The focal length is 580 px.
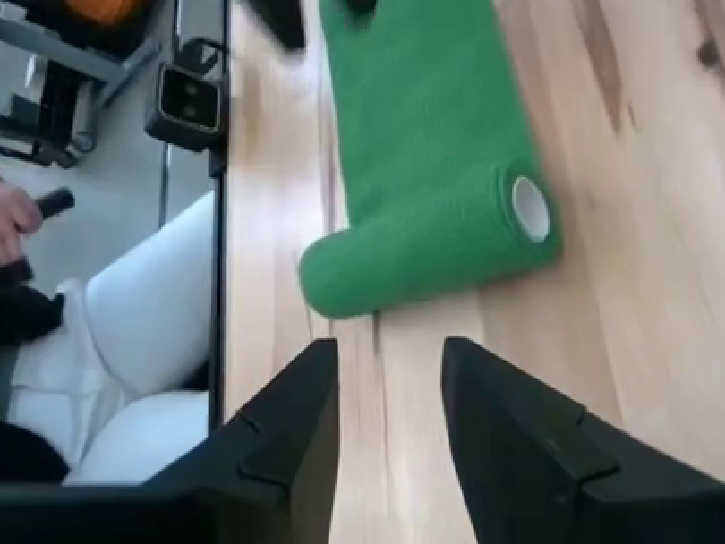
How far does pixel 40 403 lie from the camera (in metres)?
0.752

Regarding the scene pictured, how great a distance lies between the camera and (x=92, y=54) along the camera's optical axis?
2.950 m

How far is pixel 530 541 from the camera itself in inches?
2.79

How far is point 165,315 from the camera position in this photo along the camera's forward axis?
755mm

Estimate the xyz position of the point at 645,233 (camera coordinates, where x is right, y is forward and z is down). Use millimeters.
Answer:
(86, 180, -12)

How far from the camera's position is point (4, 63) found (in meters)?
3.295

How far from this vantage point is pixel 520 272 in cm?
21.0

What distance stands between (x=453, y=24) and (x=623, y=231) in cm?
13.0

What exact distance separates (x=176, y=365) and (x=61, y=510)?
77.5cm

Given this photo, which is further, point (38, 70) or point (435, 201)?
point (38, 70)

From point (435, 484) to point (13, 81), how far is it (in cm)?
394.1

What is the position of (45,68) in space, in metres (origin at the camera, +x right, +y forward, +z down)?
(-1.836, 3.262, -1.178)

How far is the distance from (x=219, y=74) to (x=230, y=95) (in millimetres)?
31

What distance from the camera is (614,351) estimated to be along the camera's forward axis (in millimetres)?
180

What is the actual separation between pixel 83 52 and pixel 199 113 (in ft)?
9.962

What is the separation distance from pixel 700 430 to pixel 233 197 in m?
0.297

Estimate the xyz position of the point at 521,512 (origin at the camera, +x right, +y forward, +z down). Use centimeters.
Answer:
(2.0, 7.3, 3.0)

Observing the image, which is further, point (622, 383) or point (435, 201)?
point (435, 201)

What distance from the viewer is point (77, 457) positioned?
732 millimetres

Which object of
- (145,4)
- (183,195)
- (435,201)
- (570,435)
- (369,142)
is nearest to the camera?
(570,435)

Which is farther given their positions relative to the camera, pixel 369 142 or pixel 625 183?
pixel 369 142

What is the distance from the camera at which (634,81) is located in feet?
0.630

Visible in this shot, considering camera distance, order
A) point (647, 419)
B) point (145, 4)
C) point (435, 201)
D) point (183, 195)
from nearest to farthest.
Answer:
point (647, 419) < point (435, 201) < point (183, 195) < point (145, 4)
